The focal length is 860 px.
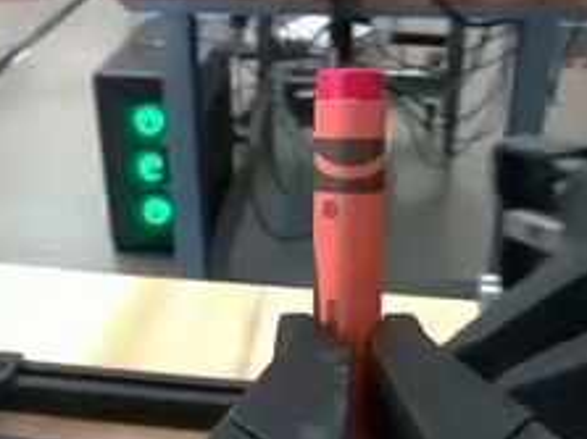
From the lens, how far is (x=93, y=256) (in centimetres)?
210.9

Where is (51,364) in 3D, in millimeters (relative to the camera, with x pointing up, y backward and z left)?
(-74, -436, 125)

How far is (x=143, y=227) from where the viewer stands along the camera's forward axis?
2.00 metres

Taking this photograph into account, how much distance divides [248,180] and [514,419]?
2.02 meters

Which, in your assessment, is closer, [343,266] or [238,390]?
[343,266]

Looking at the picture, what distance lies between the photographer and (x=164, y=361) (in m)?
0.46

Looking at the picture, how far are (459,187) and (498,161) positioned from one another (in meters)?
2.03

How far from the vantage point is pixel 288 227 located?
1.90 metres

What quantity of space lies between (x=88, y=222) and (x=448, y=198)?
3.118 feet

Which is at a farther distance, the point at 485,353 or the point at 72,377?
the point at 72,377

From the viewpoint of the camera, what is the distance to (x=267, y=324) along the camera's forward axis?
19.35 inches

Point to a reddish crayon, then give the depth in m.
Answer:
(346, 232), 0.098 m

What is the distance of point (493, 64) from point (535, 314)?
2.60m

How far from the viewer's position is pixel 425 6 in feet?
4.18

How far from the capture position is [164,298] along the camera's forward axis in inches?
20.24

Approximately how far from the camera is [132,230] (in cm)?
201.5

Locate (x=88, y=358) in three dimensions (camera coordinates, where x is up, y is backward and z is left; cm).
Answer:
(-7.5, -45.6, 11.0)

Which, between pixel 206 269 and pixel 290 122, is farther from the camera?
pixel 290 122
